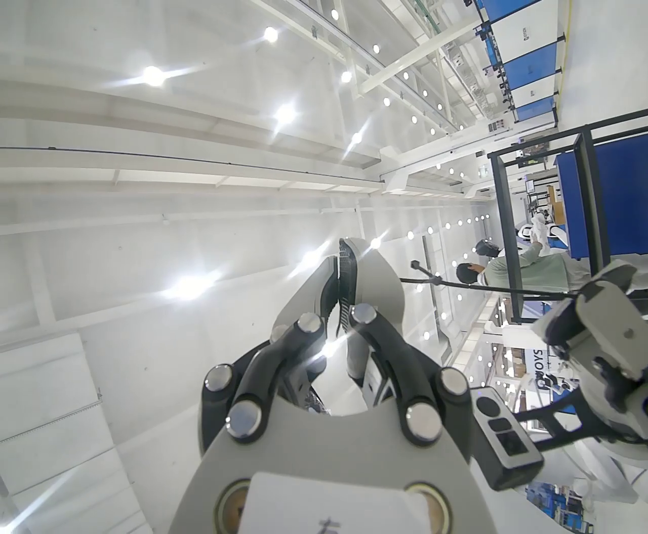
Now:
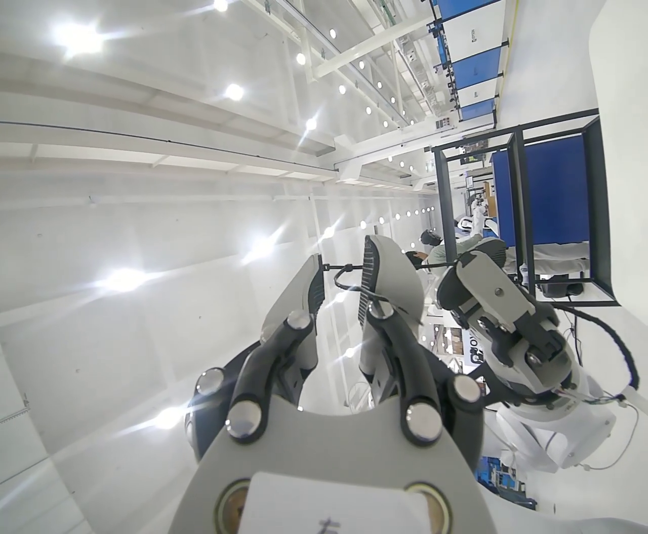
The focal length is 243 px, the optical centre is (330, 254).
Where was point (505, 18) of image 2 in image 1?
[559, 14]
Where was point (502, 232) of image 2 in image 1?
[573, 242]
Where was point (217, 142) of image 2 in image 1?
[269, 162]
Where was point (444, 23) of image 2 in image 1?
[492, 25]
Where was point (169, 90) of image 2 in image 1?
[228, 118]
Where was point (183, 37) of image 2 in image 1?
[239, 69]
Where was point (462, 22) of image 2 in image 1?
[512, 22]
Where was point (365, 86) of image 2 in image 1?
[411, 96]
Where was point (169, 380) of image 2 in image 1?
hidden
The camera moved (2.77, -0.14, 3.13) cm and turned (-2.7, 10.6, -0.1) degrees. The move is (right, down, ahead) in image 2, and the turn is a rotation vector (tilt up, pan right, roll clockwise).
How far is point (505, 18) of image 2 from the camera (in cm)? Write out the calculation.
Same point in image 1: (559, 14)
Lens distortion: too large to triangulate
Depth by eye ~ 340.7 cm
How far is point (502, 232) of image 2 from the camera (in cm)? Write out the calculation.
Same point in image 1: (573, 242)
Lens distortion: too large to triangulate
Depth by eye ~ 168.6 cm
